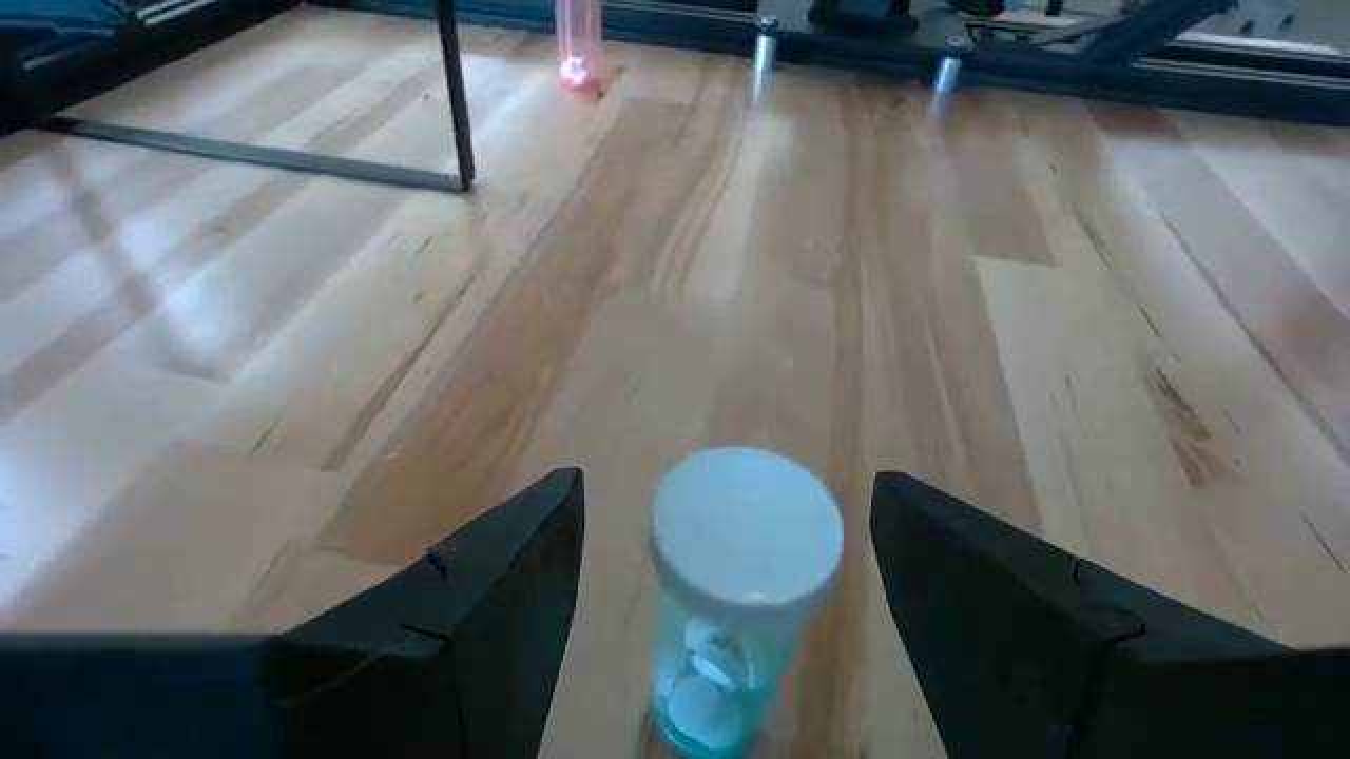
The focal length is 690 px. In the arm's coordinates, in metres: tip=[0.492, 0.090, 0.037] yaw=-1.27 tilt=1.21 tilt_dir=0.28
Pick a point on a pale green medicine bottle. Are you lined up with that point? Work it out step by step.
Pale green medicine bottle: pixel (743, 591)
Going straight down, the gripper lands at: (742, 504)
Gap right in the picture ≈ -0.002 m
Gap up in the picture ≈ -0.022 m
Picture right, in the arm's axes = (cos(yaw), sin(yaw)) = (cos(-1.27), sin(-1.27)) = (0.296, -0.955)
Picture up, in the arm's axes = (-sin(yaw), cos(yaw)) = (0.955, 0.296)
Move = gap right · picture right + gap up · picture up = -0.002 · (0.296, -0.955) + (-0.022) · (0.955, 0.296) = (-0.022, -0.005) m
Target = tip + move = (0.492, 0.090) + (-0.022, -0.005) = (0.470, 0.085) m
Distance to move = √((-0.022)² + (-0.005)²) = 0.023 m
Lined up (within 0.02 m)? 0.023 ≥ 0.02, so no
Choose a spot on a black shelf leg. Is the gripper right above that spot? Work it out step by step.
Black shelf leg: pixel (456, 95)
Going straight down, the gripper lands at: (742, 504)
Gap right in the picture ≈ -0.095 m
Gap up in the picture ≈ 0.199 m
Picture right, in the arm's axes = (cos(yaw), sin(yaw)) = (cos(-1.27), sin(-1.27)) = (0.296, -0.955)
Picture up, in the arm's axes = (-sin(yaw), cos(yaw)) = (0.955, 0.296)
Move = gap right · picture right + gap up · picture up = -0.095 · (0.296, -0.955) + 0.199 · (0.955, 0.296) = (0.162, 0.150) m
Target = tip + move = (0.492, 0.090) + (0.162, 0.150) = (0.654, 0.240) m
Distance to move = √(0.162² + 0.150²) = 0.221 m
Lined up (within 0.02 m)? 0.221 ≥ 0.02, so no
